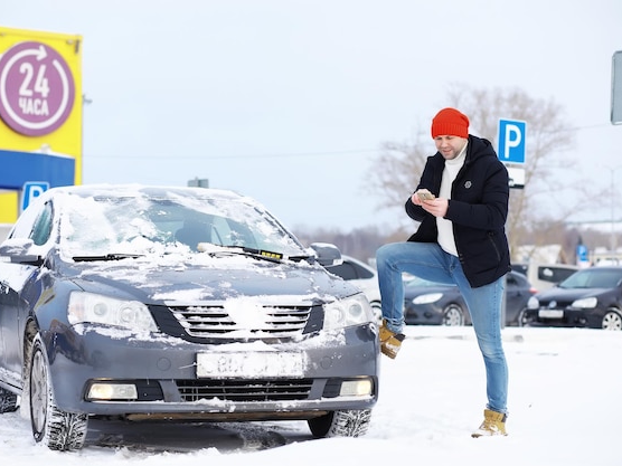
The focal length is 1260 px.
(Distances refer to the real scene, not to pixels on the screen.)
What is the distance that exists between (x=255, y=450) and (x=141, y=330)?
1.02 metres

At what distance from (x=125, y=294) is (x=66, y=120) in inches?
1224

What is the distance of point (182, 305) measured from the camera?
6.44 meters

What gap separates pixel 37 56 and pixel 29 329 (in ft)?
98.0

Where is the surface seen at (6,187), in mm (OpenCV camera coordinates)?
(-7879, -1186, 32462)

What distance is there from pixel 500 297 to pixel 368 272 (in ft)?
58.0

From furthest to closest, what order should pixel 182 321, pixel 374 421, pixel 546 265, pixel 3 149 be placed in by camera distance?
pixel 546 265
pixel 3 149
pixel 374 421
pixel 182 321

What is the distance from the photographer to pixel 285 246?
7.86m

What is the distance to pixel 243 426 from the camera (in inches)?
323

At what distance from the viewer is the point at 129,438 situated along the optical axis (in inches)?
294

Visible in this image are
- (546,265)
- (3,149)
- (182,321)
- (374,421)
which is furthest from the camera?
(546,265)

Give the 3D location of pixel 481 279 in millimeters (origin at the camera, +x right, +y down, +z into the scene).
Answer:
(965, 266, 7126)

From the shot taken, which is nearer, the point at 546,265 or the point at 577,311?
the point at 577,311

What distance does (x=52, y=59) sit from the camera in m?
36.1

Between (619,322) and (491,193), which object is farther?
(619,322)

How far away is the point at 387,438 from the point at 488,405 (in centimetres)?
64

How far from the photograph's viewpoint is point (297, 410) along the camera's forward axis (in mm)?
6636

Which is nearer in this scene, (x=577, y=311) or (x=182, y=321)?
(x=182, y=321)

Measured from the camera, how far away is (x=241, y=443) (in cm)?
727

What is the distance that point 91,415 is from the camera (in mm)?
6634

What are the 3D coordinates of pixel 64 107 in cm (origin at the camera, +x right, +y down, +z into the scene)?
(-717, -364, 3653)

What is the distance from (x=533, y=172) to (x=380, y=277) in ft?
196

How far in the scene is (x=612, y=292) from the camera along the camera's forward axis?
22.7 metres
